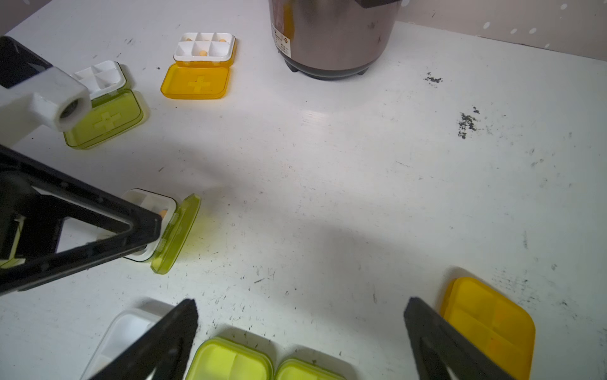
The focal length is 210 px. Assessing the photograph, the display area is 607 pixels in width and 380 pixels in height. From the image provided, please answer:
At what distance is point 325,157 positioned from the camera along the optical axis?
0.951 feet

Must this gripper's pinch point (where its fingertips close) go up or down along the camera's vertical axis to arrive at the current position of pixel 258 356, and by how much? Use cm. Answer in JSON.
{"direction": "down", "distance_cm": 8.6}

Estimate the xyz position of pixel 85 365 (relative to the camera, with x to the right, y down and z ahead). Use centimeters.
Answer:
(-19.8, 15.2, 19.5)

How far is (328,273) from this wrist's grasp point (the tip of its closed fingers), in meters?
0.14

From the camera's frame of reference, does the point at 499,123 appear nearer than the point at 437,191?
No

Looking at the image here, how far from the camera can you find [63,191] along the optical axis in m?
0.10

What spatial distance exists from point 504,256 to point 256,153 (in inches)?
12.47

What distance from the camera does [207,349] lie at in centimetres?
18.6

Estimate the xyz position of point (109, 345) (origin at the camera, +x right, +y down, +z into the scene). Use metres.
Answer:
(-0.168, 0.128, 0.185)

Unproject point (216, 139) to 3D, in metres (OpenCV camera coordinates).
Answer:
(-0.120, -0.063, 0.300)

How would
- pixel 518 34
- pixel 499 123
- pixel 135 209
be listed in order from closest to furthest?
pixel 135 209 → pixel 499 123 → pixel 518 34

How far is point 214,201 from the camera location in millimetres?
262

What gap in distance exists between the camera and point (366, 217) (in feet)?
0.84

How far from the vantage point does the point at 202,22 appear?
0.41m

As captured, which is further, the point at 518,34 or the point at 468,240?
the point at 518,34

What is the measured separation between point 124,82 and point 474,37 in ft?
2.02

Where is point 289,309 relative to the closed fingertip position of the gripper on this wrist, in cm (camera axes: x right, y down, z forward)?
(-1.3, 6.4, 12.0)

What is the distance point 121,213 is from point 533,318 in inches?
14.41

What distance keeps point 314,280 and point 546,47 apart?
1.990ft

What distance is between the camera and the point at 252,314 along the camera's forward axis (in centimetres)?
21.3

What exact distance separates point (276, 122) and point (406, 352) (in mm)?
295

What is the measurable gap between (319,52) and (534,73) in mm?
383

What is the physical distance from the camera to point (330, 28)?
259mm

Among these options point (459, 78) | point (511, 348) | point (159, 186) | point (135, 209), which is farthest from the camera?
point (459, 78)

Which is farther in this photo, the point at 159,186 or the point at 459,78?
the point at 459,78

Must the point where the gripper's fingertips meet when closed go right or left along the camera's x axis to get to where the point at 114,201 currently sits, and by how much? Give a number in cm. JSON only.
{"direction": "left", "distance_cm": 10.6}

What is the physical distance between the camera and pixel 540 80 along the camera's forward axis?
0.35 meters
